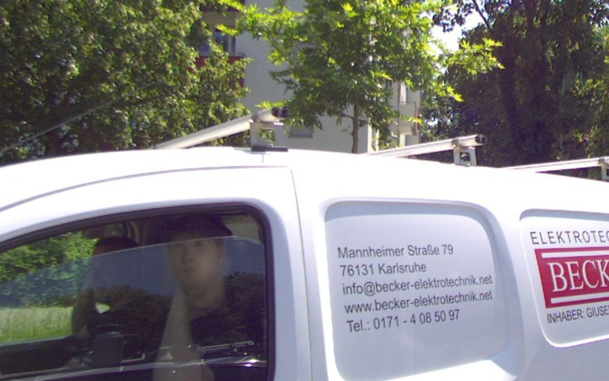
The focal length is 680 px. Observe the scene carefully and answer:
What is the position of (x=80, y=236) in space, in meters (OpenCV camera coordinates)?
(-0.53, 0.11, 1.76)

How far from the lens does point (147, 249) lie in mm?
1789

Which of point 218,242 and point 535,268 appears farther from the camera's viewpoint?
point 535,268

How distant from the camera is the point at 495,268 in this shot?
2.39m

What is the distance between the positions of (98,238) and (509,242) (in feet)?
4.73

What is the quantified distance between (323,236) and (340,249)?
0.07m

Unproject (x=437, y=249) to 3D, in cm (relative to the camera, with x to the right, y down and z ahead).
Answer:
(45, 20, 226)

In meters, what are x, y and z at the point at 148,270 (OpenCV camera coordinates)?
(-0.38, 0.20, 1.79)

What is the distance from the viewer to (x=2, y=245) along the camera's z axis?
1.69 meters

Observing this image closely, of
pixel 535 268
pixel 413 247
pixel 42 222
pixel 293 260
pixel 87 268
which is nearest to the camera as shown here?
pixel 87 268

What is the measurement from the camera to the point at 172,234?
6.97 feet

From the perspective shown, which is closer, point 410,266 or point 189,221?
point 189,221

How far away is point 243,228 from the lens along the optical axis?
2.14m

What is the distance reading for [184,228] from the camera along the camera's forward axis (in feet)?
6.95

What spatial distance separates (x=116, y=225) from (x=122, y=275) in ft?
0.40

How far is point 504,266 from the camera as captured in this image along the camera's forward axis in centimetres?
240

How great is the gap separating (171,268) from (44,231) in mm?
294

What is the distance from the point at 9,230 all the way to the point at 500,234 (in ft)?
5.23

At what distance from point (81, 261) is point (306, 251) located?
0.59 metres

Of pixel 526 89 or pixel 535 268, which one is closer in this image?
pixel 535 268

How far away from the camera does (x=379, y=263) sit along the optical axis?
2.12m

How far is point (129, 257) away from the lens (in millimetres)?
1729

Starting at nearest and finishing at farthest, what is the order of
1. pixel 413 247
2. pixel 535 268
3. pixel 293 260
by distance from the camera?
pixel 293 260 < pixel 413 247 < pixel 535 268
